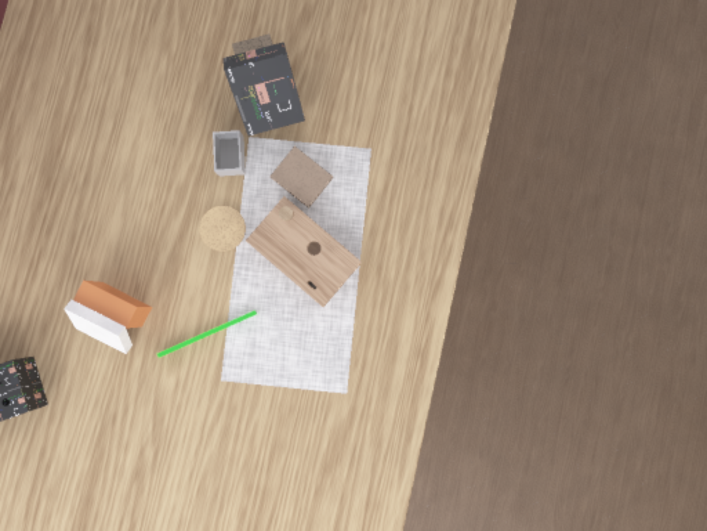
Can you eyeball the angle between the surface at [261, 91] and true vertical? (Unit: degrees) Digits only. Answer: 39
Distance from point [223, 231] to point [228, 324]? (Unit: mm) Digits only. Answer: 174
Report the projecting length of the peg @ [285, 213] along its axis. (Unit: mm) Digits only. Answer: 7
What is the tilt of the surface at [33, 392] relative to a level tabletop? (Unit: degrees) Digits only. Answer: 90
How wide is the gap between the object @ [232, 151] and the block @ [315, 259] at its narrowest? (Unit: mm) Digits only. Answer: 89
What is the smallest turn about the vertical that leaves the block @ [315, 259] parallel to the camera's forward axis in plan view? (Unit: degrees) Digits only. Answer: 45
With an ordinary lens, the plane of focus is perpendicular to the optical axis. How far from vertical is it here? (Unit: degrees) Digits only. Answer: 86
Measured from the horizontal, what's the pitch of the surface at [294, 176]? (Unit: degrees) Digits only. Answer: 0
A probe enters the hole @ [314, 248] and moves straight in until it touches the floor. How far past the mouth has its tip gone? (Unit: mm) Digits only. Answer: 18
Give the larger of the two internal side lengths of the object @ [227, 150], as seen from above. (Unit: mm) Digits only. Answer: 67
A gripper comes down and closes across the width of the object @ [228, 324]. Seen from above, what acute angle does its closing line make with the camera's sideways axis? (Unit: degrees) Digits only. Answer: 71
